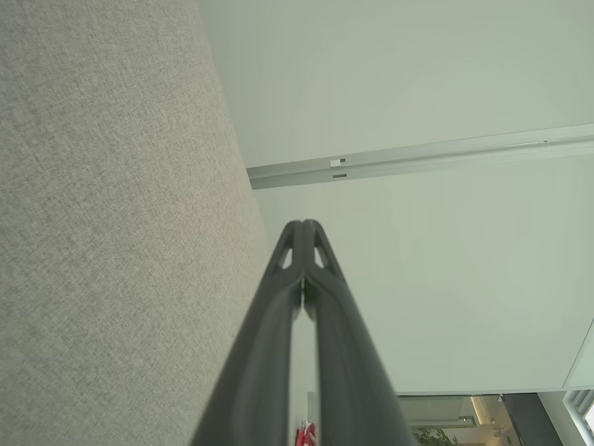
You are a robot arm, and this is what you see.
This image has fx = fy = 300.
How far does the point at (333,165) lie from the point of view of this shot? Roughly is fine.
29 in.
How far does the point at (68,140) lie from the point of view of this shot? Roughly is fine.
6 in.
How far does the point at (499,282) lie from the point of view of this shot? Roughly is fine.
34 in.
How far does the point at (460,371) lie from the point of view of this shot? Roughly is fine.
43 in.
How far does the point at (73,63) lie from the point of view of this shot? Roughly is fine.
6 in.
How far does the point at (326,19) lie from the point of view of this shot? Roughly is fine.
22 in.
